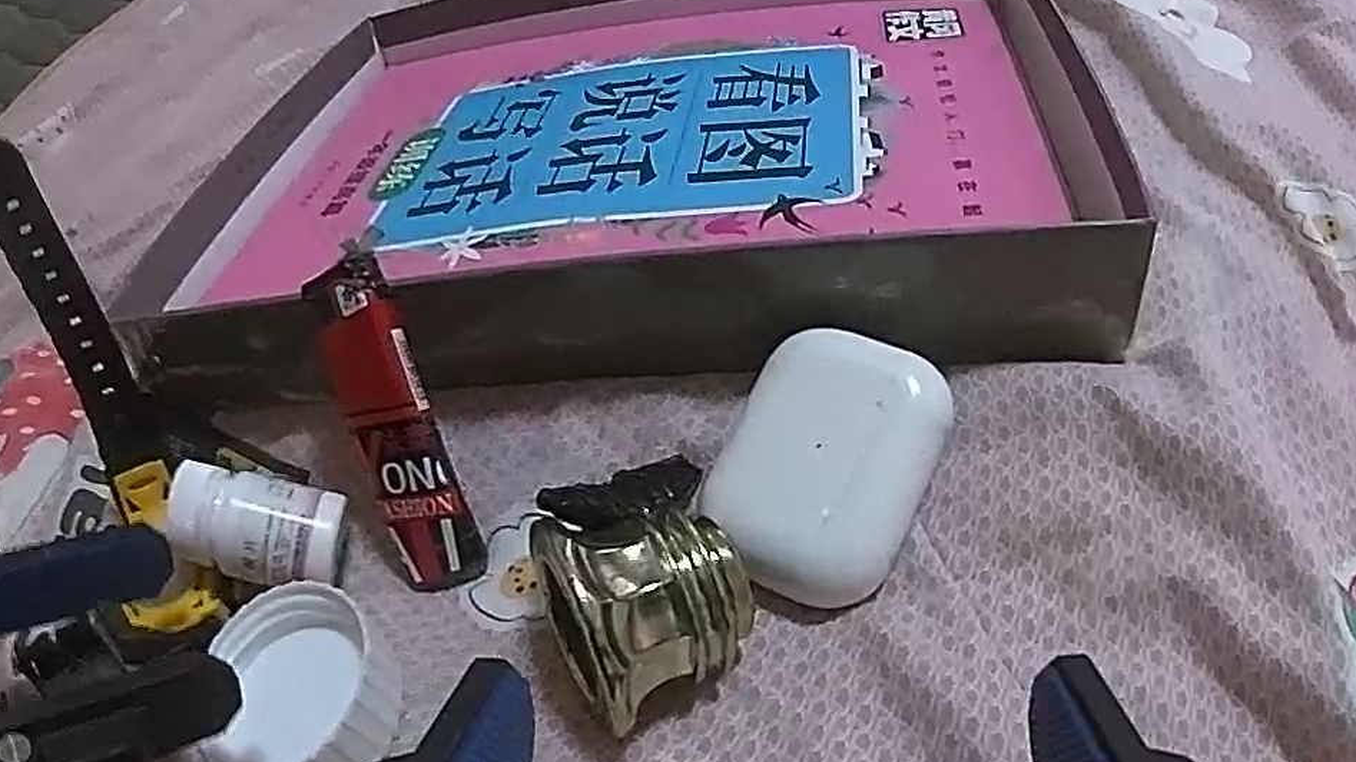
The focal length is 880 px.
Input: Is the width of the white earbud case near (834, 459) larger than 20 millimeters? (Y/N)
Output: Y
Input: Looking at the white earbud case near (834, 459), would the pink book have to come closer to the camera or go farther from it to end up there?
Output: closer
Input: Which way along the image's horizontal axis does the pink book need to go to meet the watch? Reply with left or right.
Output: left
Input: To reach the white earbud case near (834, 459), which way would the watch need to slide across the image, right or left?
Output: right
